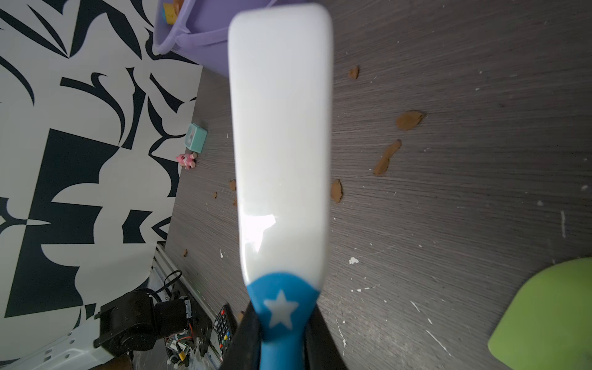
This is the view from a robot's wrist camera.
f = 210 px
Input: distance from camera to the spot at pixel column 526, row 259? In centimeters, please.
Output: About 14.6 cm.
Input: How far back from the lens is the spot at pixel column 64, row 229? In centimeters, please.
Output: About 51.9 cm.
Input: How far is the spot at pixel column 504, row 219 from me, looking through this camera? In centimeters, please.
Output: About 15.6 cm.
